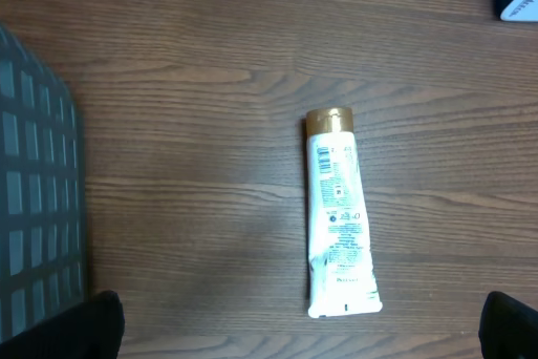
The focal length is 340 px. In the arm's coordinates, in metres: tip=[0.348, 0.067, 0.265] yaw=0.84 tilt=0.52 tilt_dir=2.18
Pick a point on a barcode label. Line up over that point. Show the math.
Barcode label: pixel (323, 151)
Where the gripper would land: (261, 233)
Gap right in the picture ≈ 0.057 m
Gap up in the picture ≈ 0.082 m
Picture right, in the arm's axes = (cos(yaw), sin(yaw)) = (cos(0.84), sin(0.84)) = (0.667, 0.745)
Picture up, in the arm's axes = (-sin(yaw), cos(yaw)) = (-0.745, 0.667)
Move = gap right · picture right + gap up · picture up = 0.057 · (0.667, 0.745) + 0.082 · (-0.745, 0.667) = (-0.023, 0.097) m
Goal = tip + move = (0.348, 0.067) + (-0.023, 0.097) = (0.325, 0.164) m
Distance to move = √((-0.023)² + 0.097²) = 0.100 m
Lined up before the move (within 0.02 m)? 0.100 ≥ 0.02, so no
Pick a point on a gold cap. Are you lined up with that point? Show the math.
Gold cap: pixel (330, 120)
Where the gripper would land: (261, 233)
Gap right in the picture ≈ 0.064 m
Gap up in the picture ≈ 0.113 m
Picture right, in the arm's axes = (cos(yaw), sin(yaw)) = (cos(0.84), sin(0.84)) = (0.667, 0.745)
Picture up, in the arm's axes = (-sin(yaw), cos(yaw)) = (-0.745, 0.667)
Move = gap right · picture right + gap up · picture up = 0.064 · (0.667, 0.745) + 0.113 · (-0.745, 0.667) = (-0.041, 0.123) m
Goal = tip + move = (0.348, 0.067) + (-0.041, 0.123) = (0.307, 0.190) m
Distance to move = √((-0.041)² + 0.123²) = 0.130 m
Lined up (within 0.02 m)? 0.130 ≥ 0.02, so no
